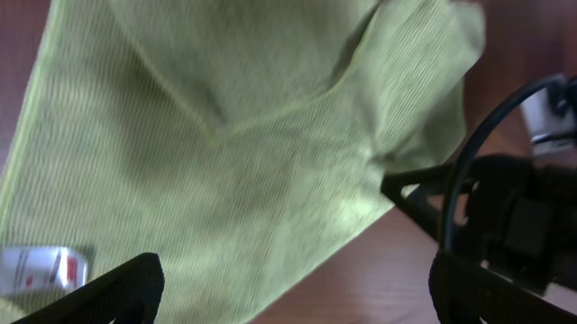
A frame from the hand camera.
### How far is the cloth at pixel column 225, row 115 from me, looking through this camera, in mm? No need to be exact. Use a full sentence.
The cloth appears at a camera distance of 174 mm.

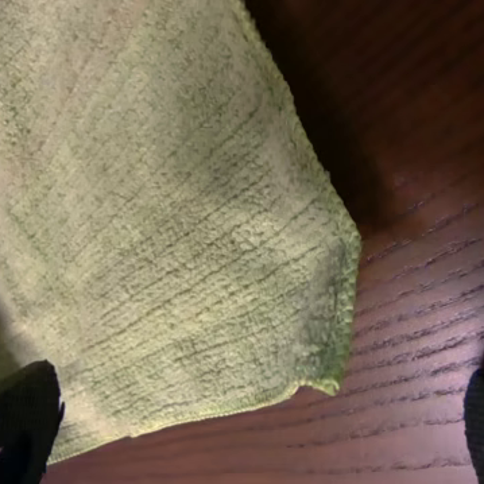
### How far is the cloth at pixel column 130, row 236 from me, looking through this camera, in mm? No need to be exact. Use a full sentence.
The cloth appears at a camera distance of 146 mm.

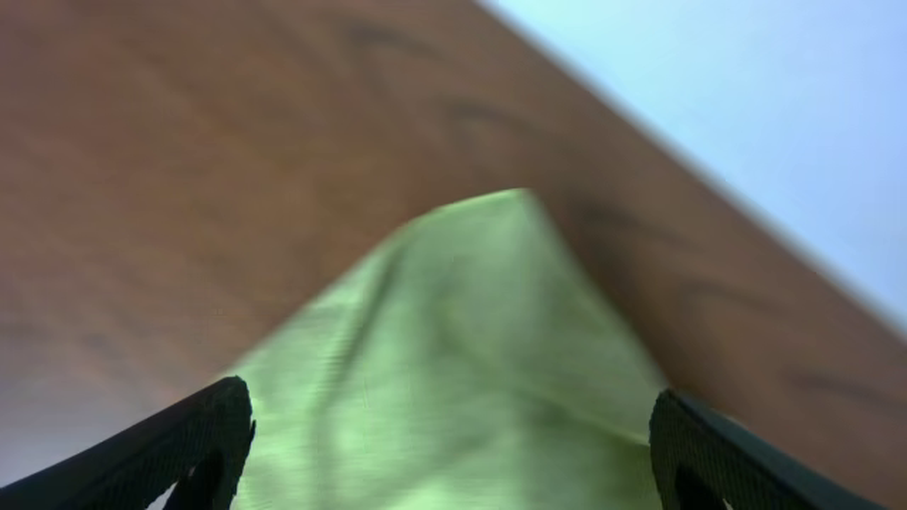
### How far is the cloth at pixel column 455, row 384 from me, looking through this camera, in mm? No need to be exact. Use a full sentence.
The cloth appears at a camera distance of 257 mm.

